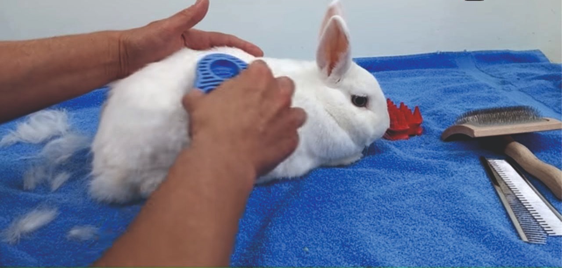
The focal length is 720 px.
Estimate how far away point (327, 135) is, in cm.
76.6
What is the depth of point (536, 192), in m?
0.711
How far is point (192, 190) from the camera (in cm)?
50.7
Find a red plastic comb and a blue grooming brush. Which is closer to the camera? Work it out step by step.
Red plastic comb: pixel (403, 122), depth ≈ 87.2 cm
Blue grooming brush: pixel (217, 70), depth ≈ 67.8 cm
Depths: 67.8 < 87.2
Answer: blue grooming brush
